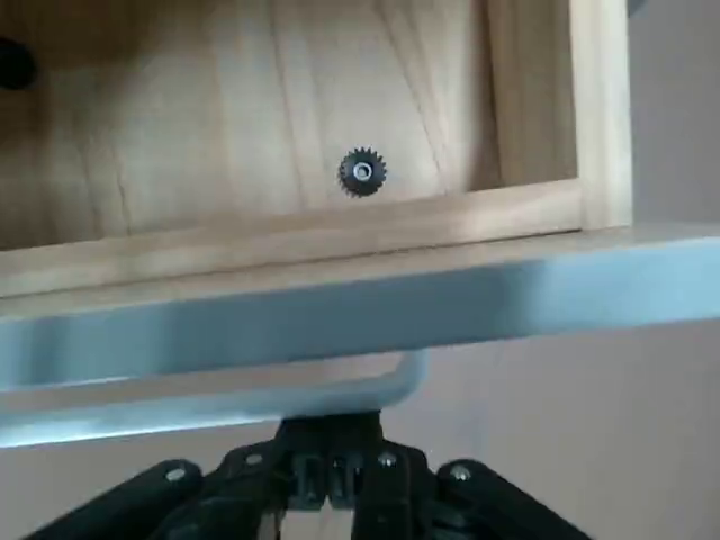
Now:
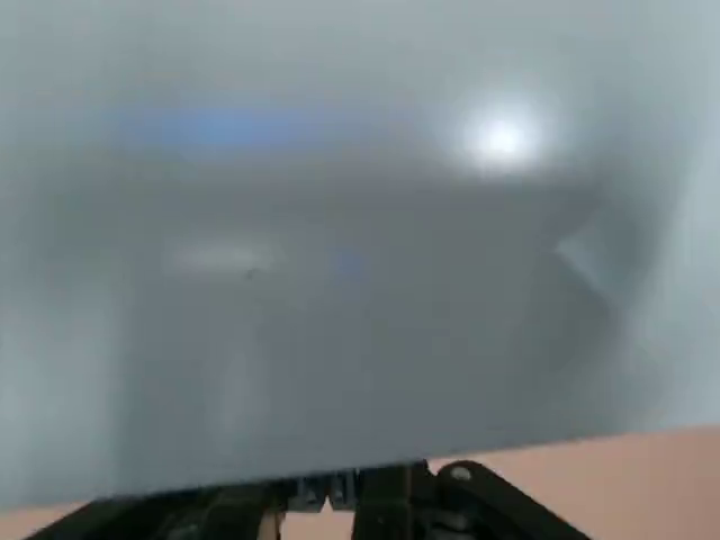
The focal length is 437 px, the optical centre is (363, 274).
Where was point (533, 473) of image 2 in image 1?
[520, 379]
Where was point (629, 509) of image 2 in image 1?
[615, 419]
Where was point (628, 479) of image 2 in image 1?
[615, 389]
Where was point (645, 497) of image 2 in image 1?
[631, 408]
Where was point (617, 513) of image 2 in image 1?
[602, 424]
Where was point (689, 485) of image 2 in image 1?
[675, 396]
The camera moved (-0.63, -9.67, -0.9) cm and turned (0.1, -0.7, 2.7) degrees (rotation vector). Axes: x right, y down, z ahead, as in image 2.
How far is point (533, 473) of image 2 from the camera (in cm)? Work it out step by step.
Match in image 1: (520, 379)
Lens distortion: small
With the camera's turn undone = (520, 379) rotated by (-0.1, 0.7, -2.7) degrees = (531, 373)
Shift in y = 373 - 473 = -100 px
Pixels from centre = 373 - 274 = 99 px
Depth = (focal length * move down - pixels from centre * move ahead) / shift = (437 * (-9.67) - 99 * (-0.9)) / (-100) = (-4225.79 - (-89.1)) / (-100) = -4136.69 / (-100) = 41.4 cm
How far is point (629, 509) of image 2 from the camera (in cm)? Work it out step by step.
Match in image 1: (615, 419)
Lens distortion: small
With the camera's turn undone = (615, 419) rotated by (-0.1, 0.7, -2.7) degrees = (629, 409)
Shift in y = 409 - 509 = -100 px
Pixels from centre = 409 - 274 = 135 px
Depth = (focal length * move down - pixels from centre * move ahead) / shift = (437 * (-9.67) - 135 * (-0.9)) / (-100) = (-4225.79 - (-121.5)) / (-100) = -4104.29 / (-100) = 41.0 cm
